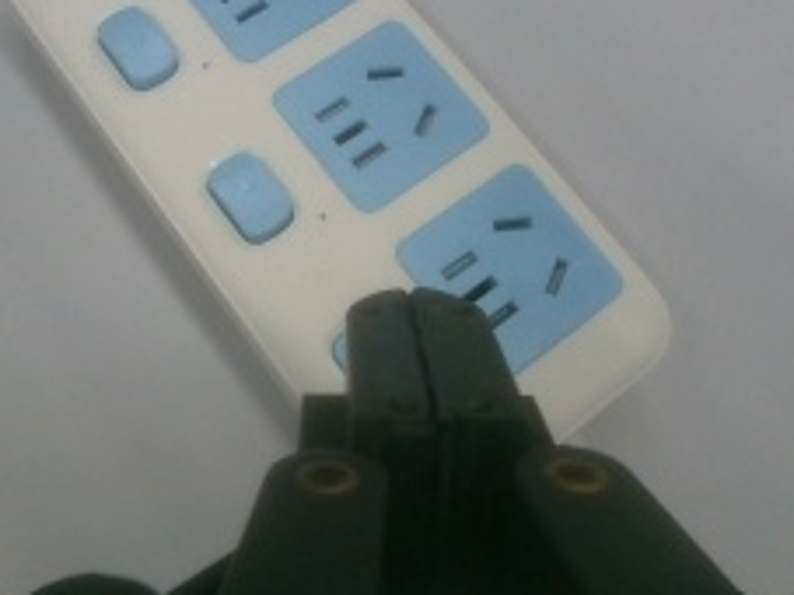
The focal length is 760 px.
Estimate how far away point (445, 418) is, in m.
0.082
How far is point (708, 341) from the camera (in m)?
0.180
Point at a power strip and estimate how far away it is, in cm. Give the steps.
Location: (302, 110)
Edge pixels: (194, 251), (442, 41)
Apparent span = sqrt((442 - 194)^2 + (251 - 41)^2) = 325 px
True span ≈ 7.0 cm
Depth = focal length * true span / apparent span = 760 * 7.0 / 325 = 16.4 cm
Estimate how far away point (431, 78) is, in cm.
16.2
